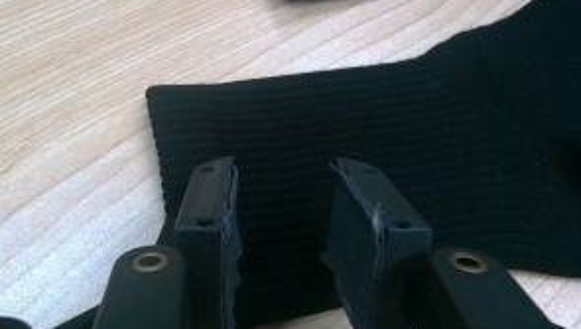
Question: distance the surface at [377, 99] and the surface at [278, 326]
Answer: Around 8 cm.

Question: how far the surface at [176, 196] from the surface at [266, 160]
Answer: About 3 cm.

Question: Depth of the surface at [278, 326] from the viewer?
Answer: Somewhere near 10 cm.

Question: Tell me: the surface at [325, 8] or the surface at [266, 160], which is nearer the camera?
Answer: That's the surface at [266, 160].

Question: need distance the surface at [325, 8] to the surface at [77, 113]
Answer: Around 10 cm.

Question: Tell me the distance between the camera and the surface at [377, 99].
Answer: That's 14 cm.

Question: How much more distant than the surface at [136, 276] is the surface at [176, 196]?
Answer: 5 cm farther.

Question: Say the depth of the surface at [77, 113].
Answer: Estimated at 13 cm.

